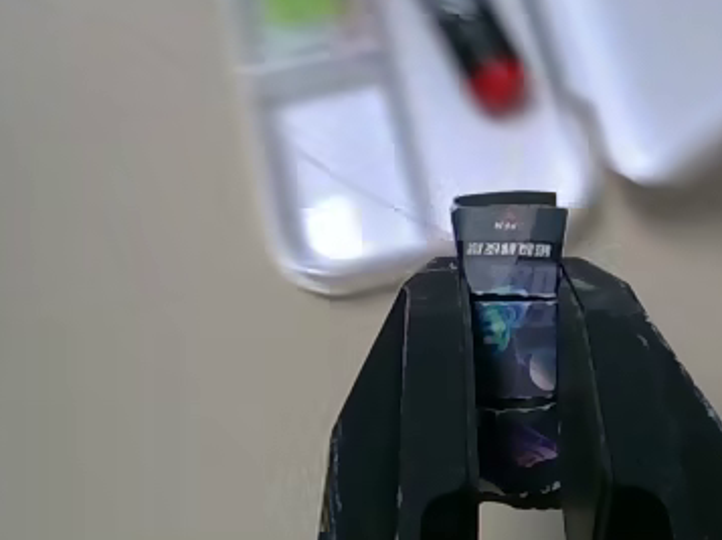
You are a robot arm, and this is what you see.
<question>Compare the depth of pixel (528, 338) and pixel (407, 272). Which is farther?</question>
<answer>Pixel (407, 272)</answer>
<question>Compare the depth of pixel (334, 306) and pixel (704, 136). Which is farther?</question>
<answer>Pixel (334, 306)</answer>
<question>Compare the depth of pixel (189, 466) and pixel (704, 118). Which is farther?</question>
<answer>Pixel (189, 466)</answer>
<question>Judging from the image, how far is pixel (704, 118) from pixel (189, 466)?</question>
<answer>0.15 m</answer>
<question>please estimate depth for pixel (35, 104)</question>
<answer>0.24 m</answer>
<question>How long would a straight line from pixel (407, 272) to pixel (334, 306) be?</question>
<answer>0.02 m</answer>
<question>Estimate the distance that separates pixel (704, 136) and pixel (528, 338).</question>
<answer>0.09 m</answer>
